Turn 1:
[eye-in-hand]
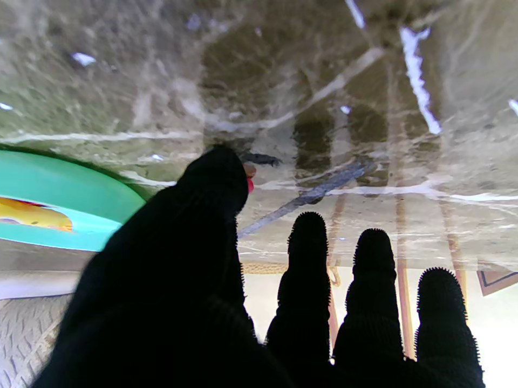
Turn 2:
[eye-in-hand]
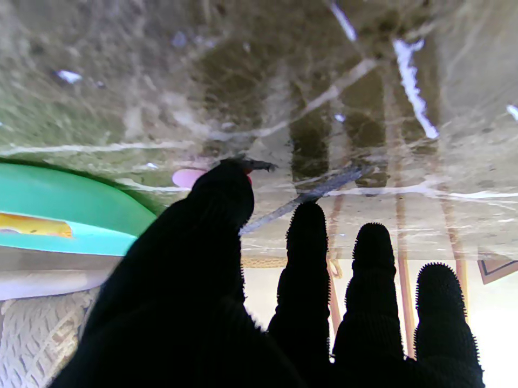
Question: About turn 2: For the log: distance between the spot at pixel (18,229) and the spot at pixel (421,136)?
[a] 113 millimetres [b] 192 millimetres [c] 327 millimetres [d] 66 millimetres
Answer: b

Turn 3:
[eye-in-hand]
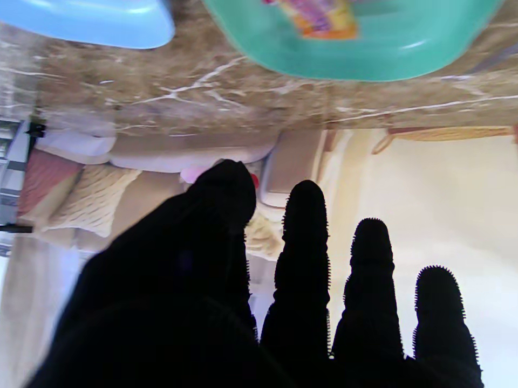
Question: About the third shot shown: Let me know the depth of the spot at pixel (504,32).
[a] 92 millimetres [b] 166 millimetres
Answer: b

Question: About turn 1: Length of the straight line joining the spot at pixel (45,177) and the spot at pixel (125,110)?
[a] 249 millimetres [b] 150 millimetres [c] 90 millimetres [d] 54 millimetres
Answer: d

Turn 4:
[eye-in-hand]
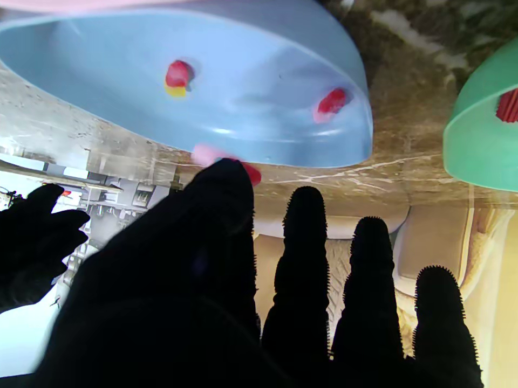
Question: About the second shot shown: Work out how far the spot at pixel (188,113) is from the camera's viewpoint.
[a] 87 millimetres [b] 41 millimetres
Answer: a

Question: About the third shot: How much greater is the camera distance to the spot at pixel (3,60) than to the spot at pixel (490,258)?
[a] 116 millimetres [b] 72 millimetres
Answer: b

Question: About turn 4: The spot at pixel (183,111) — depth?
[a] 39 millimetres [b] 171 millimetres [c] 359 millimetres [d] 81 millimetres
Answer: b

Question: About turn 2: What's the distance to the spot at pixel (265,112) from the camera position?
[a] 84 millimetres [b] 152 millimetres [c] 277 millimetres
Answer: a

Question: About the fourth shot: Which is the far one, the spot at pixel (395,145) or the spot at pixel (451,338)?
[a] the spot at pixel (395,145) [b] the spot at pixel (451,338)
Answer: a

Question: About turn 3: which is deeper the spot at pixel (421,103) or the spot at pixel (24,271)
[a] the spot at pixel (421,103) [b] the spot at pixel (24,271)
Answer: b

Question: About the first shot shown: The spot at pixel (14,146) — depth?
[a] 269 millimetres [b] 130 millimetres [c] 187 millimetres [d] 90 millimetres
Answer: b

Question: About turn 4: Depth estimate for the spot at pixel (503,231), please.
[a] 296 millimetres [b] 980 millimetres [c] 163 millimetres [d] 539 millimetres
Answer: a

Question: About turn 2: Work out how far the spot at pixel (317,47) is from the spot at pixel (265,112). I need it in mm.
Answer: 26 millimetres.

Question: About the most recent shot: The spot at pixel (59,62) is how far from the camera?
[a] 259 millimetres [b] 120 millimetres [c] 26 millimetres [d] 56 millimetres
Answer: b

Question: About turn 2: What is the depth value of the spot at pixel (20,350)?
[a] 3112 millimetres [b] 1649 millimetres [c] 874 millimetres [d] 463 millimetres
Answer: d

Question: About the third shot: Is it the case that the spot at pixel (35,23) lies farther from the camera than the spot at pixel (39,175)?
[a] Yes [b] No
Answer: b

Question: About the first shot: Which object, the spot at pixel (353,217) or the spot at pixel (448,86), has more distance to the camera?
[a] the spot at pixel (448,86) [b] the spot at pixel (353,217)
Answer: b

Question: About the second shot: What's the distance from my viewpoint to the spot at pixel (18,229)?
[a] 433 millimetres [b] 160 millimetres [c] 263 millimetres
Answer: b

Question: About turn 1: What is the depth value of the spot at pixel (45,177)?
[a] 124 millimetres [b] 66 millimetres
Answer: a

